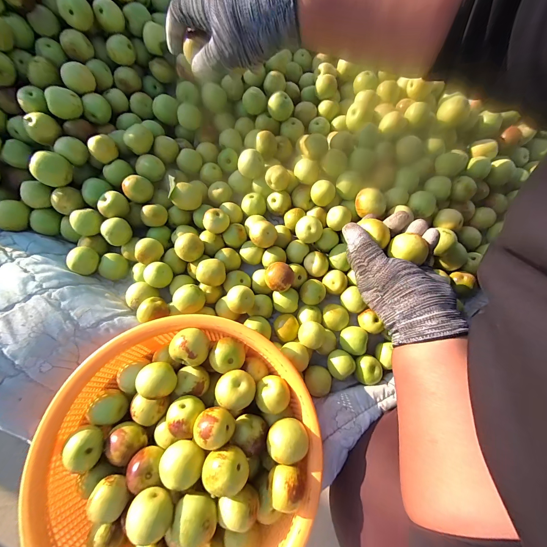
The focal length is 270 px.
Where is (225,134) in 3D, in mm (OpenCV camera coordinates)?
(-76, -222, 436)

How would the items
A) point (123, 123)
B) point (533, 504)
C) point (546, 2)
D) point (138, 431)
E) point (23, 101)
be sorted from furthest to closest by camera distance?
point (123, 123) > point (23, 101) > point (138, 431) > point (546, 2) > point (533, 504)

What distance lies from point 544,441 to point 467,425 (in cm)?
7.1

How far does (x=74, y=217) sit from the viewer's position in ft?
1.185

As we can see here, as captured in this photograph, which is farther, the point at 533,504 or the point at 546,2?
the point at 546,2

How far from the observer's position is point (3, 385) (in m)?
0.274

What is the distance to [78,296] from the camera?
1.087 feet

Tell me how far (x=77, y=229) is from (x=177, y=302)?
6.85 inches

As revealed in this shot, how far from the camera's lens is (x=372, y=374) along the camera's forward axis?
333 millimetres

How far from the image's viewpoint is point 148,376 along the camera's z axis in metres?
0.270

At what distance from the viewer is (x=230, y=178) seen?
41.6 cm

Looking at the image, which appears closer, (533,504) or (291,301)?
(533,504)

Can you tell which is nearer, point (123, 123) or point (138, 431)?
point (138, 431)

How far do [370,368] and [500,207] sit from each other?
326mm

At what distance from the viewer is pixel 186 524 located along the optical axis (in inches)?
8.80

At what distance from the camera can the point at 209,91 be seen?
0.415m

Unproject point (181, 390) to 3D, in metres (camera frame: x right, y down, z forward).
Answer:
(-0.099, 0.127, 0.295)

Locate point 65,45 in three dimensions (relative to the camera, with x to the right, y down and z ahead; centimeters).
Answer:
(-27.6, -30.4, 37.1)

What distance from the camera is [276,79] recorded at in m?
0.434

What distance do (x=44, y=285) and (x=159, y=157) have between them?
0.742 ft

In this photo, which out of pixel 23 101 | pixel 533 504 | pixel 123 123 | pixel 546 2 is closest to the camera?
pixel 533 504

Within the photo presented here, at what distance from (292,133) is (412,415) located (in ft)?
1.362

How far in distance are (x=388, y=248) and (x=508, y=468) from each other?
0.202 m
